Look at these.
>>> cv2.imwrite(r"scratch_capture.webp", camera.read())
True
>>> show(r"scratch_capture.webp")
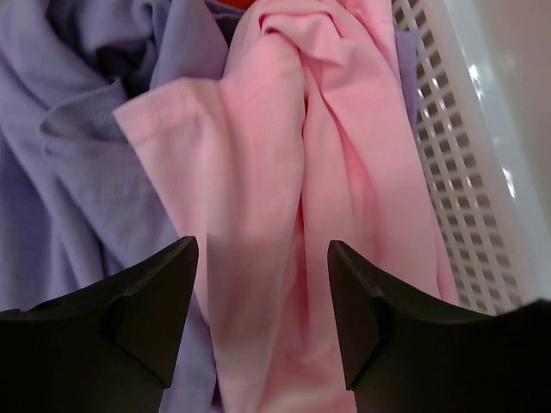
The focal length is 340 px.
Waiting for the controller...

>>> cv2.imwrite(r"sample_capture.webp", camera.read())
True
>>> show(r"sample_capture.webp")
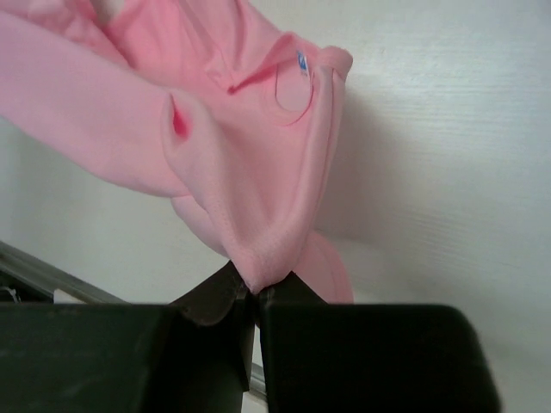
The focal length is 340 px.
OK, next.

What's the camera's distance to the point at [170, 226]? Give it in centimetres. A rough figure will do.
Its depth is about 40 centimetres.
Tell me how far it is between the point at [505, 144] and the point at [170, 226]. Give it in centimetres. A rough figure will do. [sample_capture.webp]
Approximately 34 centimetres.
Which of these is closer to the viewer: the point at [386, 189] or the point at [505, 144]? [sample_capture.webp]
The nearer one is the point at [505, 144].
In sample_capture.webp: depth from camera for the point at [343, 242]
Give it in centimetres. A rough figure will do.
Somewhere near 30 centimetres.
